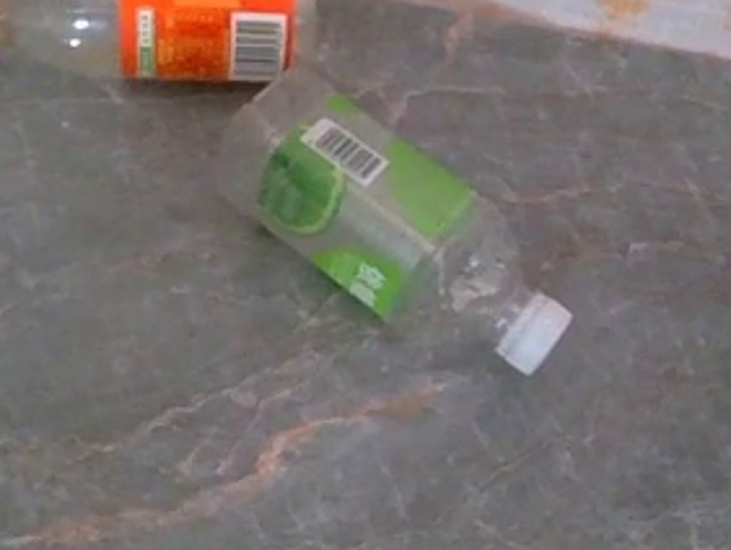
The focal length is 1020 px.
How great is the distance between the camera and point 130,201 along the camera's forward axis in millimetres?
449

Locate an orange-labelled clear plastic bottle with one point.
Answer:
(128, 11)

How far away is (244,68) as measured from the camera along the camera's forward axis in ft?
1.534

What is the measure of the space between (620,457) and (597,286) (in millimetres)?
89

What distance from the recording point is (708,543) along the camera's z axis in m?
0.423

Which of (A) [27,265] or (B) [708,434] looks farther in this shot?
(B) [708,434]

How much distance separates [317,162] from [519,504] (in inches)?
6.33

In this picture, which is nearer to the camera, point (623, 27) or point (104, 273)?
point (104, 273)

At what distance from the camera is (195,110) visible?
48.7 centimetres

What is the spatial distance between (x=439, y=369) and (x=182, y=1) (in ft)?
0.635

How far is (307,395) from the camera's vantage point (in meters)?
0.417

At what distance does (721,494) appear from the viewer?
1.435ft

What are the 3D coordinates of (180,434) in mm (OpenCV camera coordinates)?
(-71, 61, 395)

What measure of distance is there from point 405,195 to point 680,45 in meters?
0.284

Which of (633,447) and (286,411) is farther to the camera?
(633,447)

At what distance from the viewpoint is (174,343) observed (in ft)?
1.365

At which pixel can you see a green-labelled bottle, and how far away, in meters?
(387, 227), 0.403 meters

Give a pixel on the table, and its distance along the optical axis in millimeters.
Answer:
[128, 538], 368 millimeters

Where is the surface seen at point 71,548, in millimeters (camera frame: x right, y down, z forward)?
(-103, 96, 362)

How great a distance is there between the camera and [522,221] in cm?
49.8
